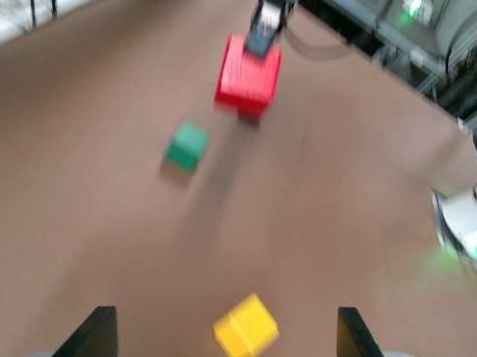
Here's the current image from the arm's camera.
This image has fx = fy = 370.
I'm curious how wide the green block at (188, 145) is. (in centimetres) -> It measures about 5.5 cm.
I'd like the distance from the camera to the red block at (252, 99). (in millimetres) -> That's 511 mm.
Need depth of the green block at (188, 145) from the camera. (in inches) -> Approximately 23.4 in.
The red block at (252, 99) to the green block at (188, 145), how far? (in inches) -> Close to 5.6 in.
